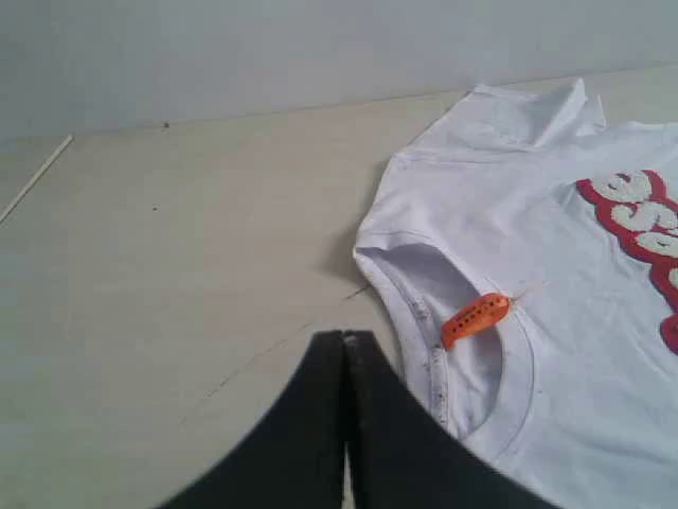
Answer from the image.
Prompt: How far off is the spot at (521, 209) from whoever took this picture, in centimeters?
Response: Maybe 44.1cm.

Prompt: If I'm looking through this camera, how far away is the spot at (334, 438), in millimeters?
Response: I'd estimate 77mm.

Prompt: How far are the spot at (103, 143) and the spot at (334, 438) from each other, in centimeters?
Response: They're about 65.8cm apart.

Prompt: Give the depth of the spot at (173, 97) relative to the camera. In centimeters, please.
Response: About 65.0cm from the camera.

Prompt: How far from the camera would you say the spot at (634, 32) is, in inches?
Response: About 24.8in from the camera.

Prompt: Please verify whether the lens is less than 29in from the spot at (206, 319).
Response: yep

